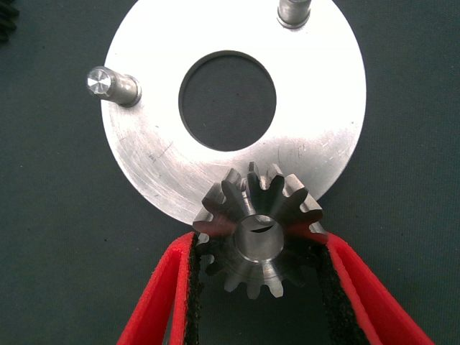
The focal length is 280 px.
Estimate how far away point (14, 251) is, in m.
0.172
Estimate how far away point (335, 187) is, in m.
0.146
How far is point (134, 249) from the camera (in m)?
0.163
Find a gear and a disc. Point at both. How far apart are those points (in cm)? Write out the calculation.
Gear: pixel (275, 210), depth ≈ 8.3 cm
Disc: pixel (313, 61), depth ≈ 13.4 cm
Difference in the image plane ≈ 7.2 cm
Depth difference = 13.4 − 8.3 = 5.1 cm
Distance = √(difference in the image plane² + depth difference²) = √(7.2² + 5.1²) = 8.8 cm
